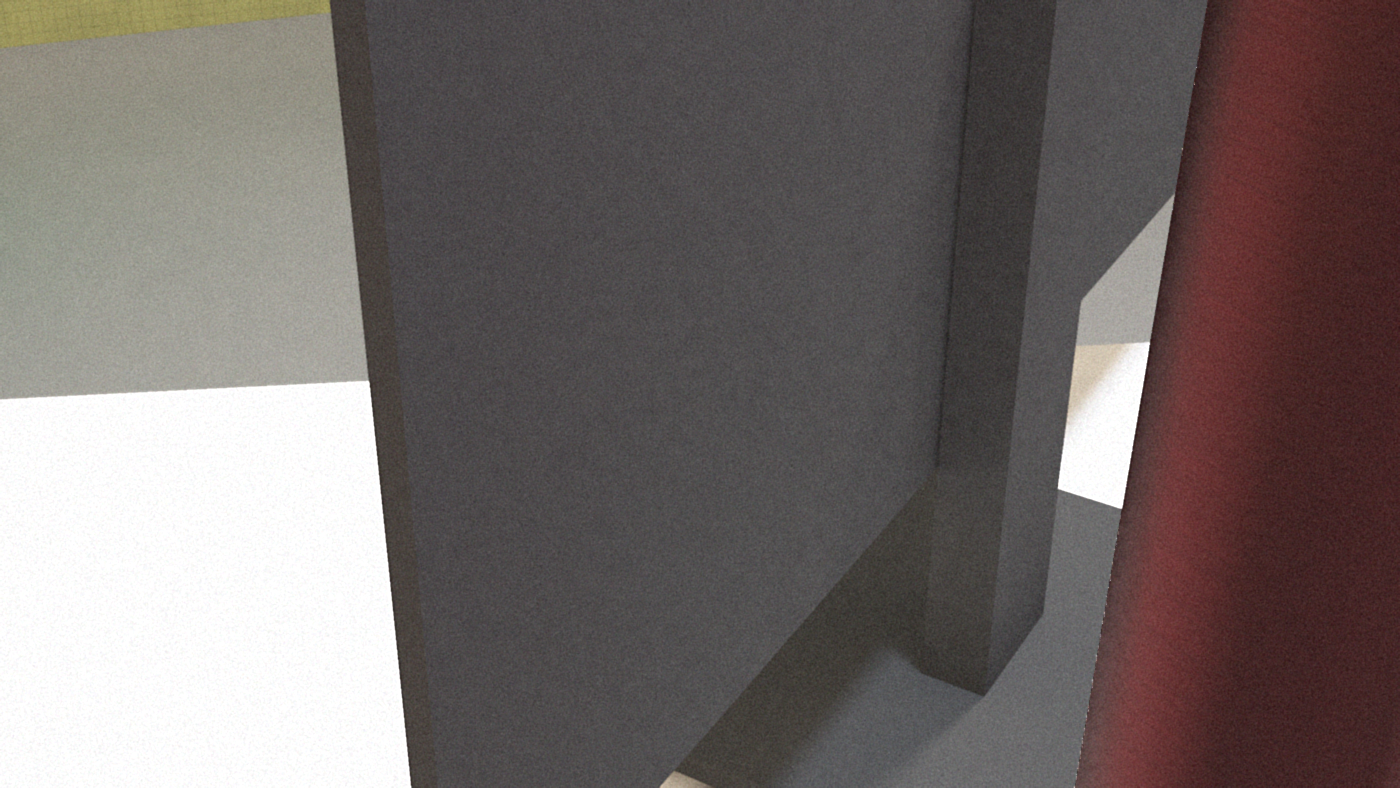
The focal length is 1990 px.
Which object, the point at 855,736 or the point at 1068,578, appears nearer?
the point at 855,736

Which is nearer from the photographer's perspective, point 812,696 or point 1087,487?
point 812,696

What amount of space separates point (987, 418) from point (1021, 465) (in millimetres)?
28

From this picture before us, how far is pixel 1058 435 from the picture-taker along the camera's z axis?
706 mm

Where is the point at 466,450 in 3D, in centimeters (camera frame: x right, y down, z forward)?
(-4.8, 1.2, 41.4)

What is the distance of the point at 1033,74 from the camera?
1.937 feet

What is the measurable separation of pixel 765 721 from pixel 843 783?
0.040 m

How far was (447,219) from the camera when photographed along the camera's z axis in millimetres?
384

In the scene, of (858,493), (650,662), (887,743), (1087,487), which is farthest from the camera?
(1087,487)

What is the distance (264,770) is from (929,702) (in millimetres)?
236

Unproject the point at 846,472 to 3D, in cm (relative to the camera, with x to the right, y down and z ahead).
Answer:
(4.5, 2.4, 60.9)

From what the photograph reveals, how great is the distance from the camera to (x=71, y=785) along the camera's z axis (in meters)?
0.693

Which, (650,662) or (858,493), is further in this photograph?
(858,493)

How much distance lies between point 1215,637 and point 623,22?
239 mm

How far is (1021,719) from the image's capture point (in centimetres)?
70.8

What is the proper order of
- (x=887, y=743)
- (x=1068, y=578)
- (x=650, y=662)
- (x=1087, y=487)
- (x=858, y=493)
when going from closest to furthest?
1. (x=650, y=662)
2. (x=858, y=493)
3. (x=887, y=743)
4. (x=1068, y=578)
5. (x=1087, y=487)

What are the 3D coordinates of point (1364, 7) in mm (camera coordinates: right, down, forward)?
(59, -35, 178)

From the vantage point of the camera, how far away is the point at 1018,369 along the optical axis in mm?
643

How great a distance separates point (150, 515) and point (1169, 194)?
45.0 cm

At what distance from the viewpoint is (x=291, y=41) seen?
3181 millimetres

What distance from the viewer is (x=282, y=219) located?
266.7 centimetres

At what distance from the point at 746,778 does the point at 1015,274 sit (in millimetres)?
196

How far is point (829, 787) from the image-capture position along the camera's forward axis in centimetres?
67.8
